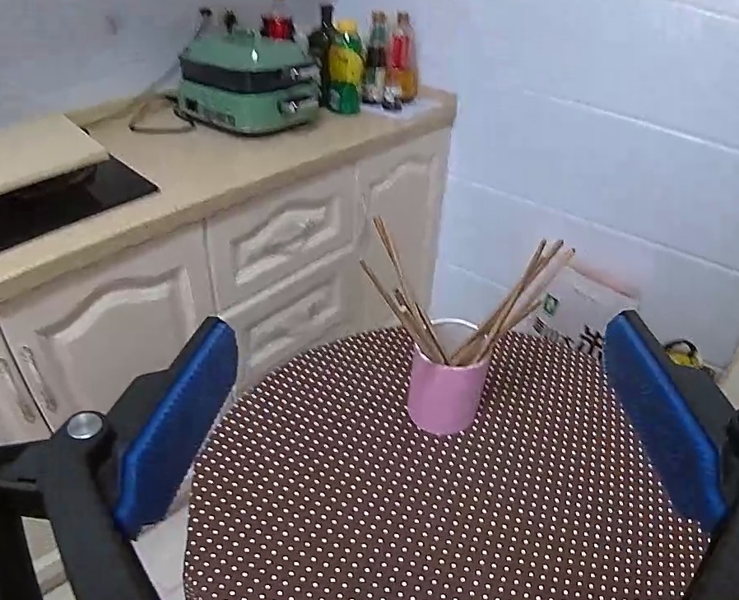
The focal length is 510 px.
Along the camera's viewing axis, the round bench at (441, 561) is 17.1 in out.
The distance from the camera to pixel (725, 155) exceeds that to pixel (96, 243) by 9.4 in.
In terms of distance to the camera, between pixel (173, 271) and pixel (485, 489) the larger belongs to pixel (173, 271).
